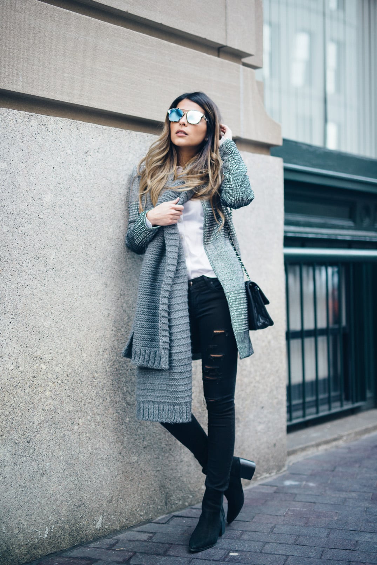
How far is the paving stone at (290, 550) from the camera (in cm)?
243.6
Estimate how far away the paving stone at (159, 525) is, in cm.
276.4
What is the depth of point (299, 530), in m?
2.648
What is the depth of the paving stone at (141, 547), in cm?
252.5
